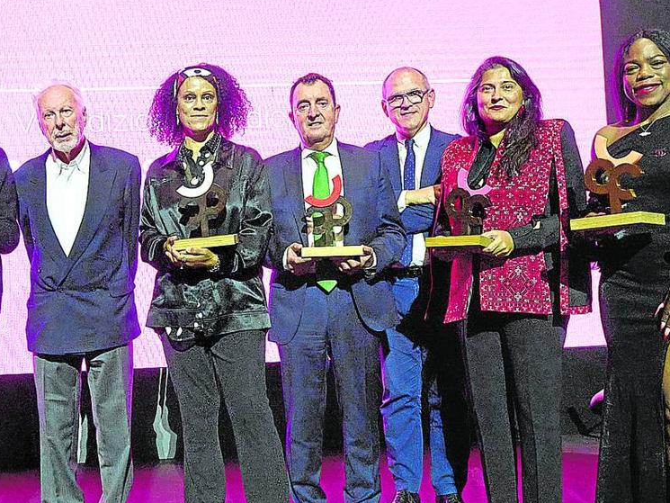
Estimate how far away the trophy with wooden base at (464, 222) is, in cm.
283.8
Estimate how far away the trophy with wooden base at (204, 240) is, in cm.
291.2
